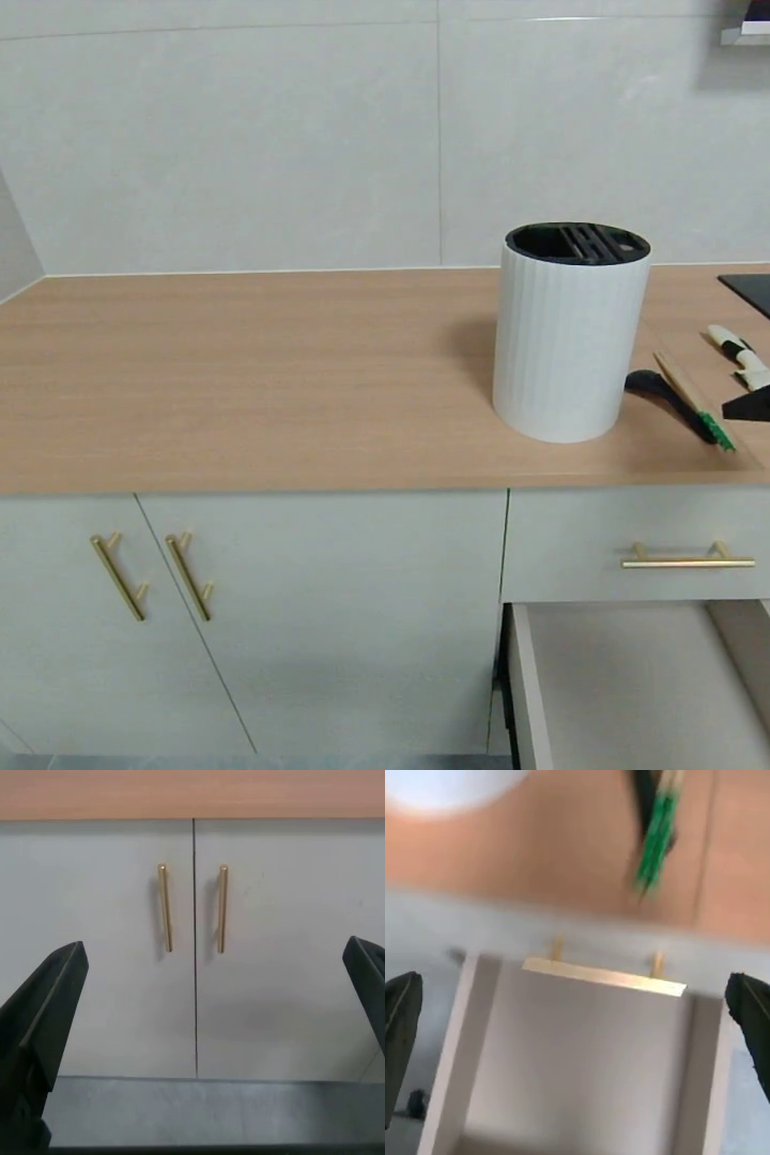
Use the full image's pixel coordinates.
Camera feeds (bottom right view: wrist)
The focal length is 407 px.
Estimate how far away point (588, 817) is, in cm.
28.0
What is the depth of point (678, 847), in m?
0.28
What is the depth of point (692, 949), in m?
0.29
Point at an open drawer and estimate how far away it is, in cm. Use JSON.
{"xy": [574, 1093], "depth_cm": 63.2}
